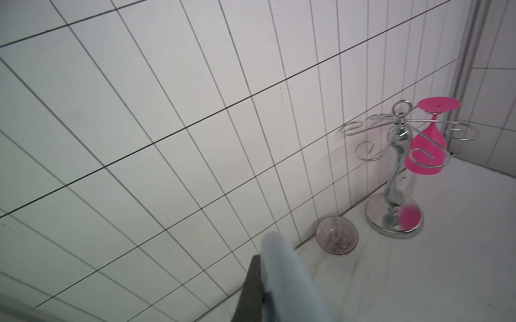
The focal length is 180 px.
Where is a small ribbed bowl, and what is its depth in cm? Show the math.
Position in the image: (336, 235)
Edges: (328, 252), (345, 218)
Size in pixels = sqrt((345 - 328)^2 + (252 - 218)^2) = 38 px
Actual size: about 10.4 cm
Distance = focal length * actual size / size in pixels = 180 * 10.4 / 38 = 49.3 cm
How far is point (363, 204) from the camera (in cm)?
60.4
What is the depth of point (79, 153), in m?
0.266
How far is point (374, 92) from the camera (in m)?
0.467
